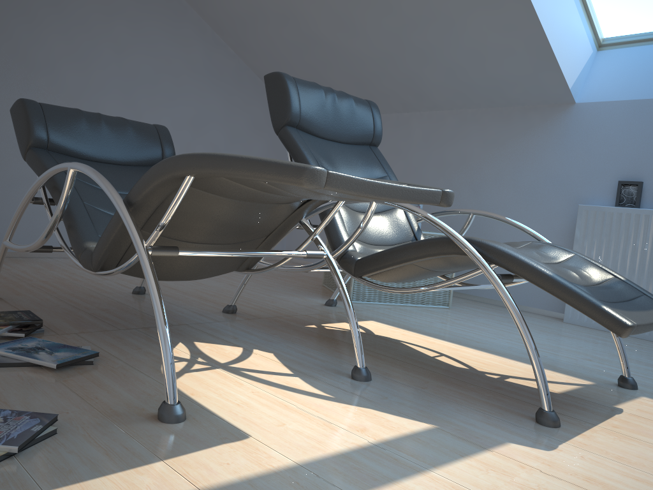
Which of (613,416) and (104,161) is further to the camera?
(104,161)

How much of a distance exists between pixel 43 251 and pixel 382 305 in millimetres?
2093

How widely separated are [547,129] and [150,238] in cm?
326

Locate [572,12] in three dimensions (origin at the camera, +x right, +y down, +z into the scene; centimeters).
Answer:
(162, -153, 372)

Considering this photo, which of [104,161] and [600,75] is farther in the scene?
[600,75]

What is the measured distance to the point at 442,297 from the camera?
3.88 m

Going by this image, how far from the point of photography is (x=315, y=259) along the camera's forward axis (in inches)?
225

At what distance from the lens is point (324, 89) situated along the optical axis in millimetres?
2973

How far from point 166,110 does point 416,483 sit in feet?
14.1

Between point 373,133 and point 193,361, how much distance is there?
5.64ft

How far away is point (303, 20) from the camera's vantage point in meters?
4.42

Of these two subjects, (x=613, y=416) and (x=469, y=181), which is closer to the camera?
(x=613, y=416)

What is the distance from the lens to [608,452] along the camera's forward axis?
158 cm

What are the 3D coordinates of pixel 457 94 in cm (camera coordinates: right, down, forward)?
(102, -117, 441)

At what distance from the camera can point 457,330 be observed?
10.3 ft

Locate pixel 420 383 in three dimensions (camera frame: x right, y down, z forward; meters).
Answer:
(0.34, 0.50, 2.07)

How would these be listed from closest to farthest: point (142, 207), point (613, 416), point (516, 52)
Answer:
point (142, 207) < point (613, 416) < point (516, 52)

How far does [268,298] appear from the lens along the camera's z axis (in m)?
3.56

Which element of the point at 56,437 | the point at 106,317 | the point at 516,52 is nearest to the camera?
the point at 56,437

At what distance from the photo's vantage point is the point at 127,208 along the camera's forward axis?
1729mm

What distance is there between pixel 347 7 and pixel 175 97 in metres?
1.76

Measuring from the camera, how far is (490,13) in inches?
139

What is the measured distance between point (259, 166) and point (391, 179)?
5.90 feet
